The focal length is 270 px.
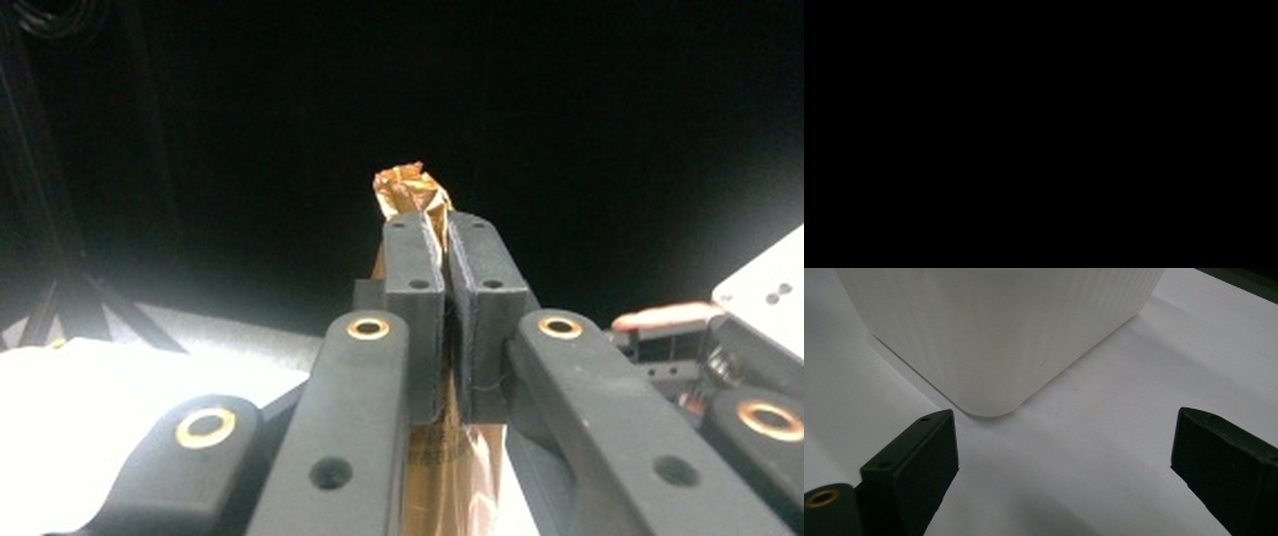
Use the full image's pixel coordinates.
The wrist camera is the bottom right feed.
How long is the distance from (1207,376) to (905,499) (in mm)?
243

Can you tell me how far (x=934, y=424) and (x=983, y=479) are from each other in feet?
0.200

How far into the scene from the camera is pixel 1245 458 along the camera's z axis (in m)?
0.065

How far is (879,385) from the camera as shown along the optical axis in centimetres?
15.4

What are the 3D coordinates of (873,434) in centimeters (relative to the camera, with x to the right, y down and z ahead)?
(-8.5, 1.7, 13.4)

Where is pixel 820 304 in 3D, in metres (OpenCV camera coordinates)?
(-0.156, -0.069, 0.188)

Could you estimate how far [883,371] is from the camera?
0.161 metres

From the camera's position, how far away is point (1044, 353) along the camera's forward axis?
5.40 inches

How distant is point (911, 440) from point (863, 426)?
8.6 centimetres

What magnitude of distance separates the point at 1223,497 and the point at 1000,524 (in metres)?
0.088

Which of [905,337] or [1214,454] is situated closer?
[1214,454]

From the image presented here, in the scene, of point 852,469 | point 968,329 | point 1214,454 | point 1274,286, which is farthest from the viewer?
point 1274,286

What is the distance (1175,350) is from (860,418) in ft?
0.805

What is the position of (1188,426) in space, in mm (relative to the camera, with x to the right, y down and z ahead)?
(47, 8, 84)

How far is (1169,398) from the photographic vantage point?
0.197 metres

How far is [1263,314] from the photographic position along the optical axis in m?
0.336

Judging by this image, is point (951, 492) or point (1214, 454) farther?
point (951, 492)

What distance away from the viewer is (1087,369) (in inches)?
7.82

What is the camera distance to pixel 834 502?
53 millimetres

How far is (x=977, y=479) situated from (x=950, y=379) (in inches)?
1.98

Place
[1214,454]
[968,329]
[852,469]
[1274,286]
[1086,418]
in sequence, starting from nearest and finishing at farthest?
[1214,454]
[968,329]
[852,469]
[1086,418]
[1274,286]

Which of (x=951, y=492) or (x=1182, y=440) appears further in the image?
(x=951, y=492)

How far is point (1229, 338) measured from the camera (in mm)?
278
